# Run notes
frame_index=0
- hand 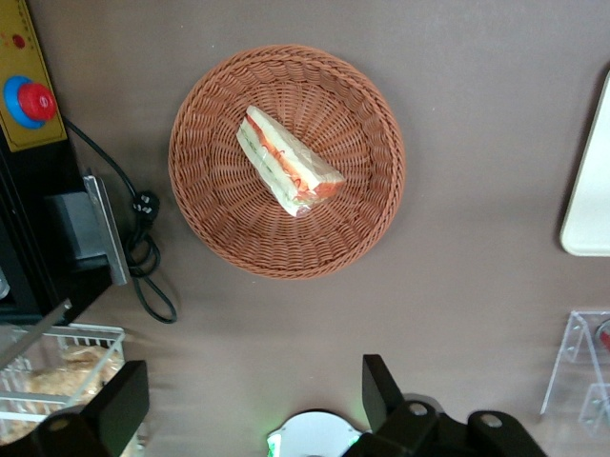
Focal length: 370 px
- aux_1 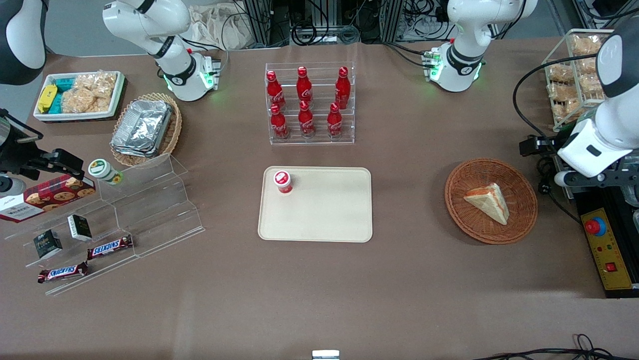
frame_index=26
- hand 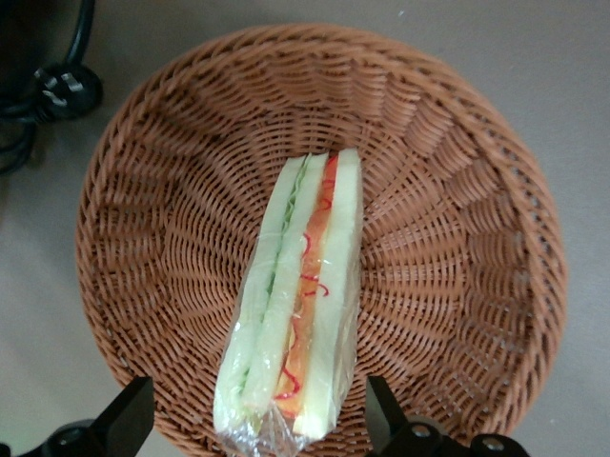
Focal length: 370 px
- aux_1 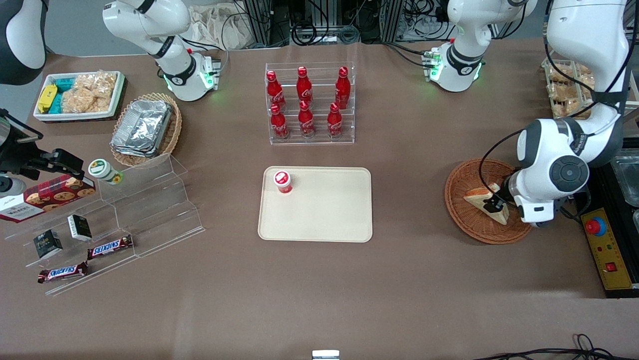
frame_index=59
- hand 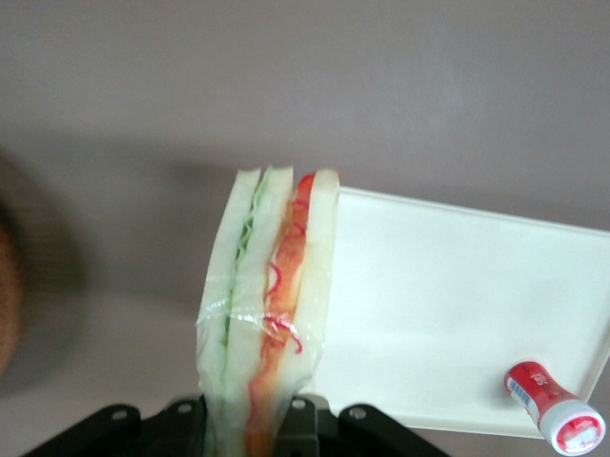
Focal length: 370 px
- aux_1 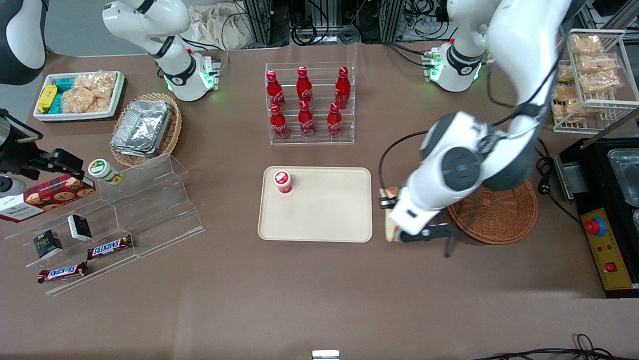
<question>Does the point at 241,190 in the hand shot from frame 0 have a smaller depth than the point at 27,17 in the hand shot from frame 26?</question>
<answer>No.</answer>
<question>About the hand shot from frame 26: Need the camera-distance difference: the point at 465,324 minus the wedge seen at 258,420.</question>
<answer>~0.093 metres.</answer>
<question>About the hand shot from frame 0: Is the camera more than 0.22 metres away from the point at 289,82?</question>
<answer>Yes.</answer>
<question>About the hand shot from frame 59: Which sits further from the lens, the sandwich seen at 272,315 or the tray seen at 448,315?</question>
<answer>The tray.</answer>
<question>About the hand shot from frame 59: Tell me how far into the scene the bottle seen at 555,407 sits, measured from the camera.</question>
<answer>~0.354 metres.</answer>
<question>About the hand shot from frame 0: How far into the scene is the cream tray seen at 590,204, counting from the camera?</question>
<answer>~0.502 metres.</answer>
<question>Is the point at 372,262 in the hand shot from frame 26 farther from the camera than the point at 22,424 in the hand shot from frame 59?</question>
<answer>No.</answer>
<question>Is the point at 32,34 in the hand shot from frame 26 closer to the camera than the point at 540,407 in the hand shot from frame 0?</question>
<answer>Yes.</answer>
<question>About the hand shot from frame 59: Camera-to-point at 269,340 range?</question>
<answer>~0.128 metres.</answer>
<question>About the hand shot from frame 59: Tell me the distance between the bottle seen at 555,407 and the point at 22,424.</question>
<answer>~0.556 metres.</answer>
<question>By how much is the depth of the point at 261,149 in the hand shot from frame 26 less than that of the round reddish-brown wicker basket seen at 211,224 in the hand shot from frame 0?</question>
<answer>0.253 metres.</answer>
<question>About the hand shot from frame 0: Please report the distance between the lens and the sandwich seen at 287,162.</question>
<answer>~0.405 metres.</answer>
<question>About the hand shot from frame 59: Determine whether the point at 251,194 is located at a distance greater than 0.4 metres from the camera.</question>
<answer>No.</answer>
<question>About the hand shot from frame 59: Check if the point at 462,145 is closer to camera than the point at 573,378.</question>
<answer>Yes.</answer>
